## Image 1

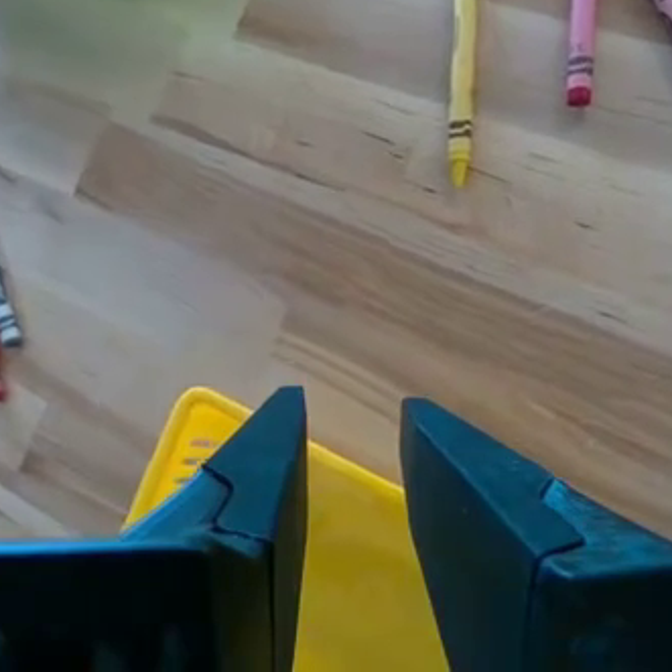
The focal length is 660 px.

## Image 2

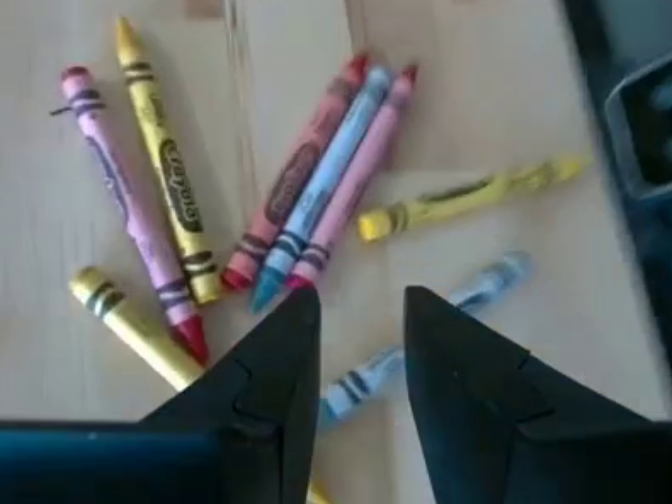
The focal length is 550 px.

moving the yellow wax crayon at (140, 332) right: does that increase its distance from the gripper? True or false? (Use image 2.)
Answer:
false
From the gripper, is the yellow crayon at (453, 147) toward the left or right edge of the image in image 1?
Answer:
right
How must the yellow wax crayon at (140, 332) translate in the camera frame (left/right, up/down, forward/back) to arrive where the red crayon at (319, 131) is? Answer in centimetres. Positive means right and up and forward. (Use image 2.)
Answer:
(4.7, 5.8, 3.0)
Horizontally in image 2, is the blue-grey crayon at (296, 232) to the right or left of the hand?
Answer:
left
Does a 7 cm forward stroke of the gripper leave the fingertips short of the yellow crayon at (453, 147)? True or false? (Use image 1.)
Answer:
true
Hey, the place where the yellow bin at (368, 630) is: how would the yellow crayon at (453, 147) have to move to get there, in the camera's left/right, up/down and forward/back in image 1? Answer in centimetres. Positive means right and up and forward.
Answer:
(-3.3, -17.7, -0.9)
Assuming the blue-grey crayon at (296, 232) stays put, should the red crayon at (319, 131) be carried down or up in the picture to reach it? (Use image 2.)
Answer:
down
